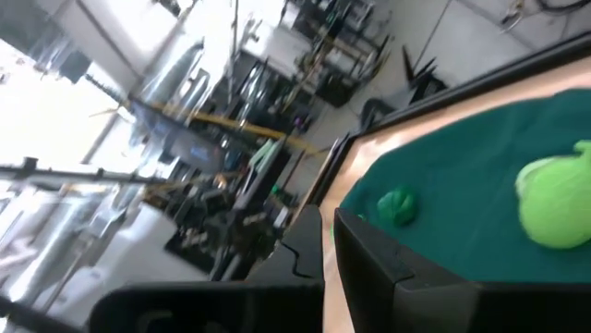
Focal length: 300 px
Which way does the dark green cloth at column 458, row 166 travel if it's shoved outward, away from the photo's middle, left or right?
Right

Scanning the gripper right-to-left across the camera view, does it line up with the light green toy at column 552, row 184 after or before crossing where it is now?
Before

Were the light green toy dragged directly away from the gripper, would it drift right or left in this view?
Right

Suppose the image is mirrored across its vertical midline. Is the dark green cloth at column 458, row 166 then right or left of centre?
Left

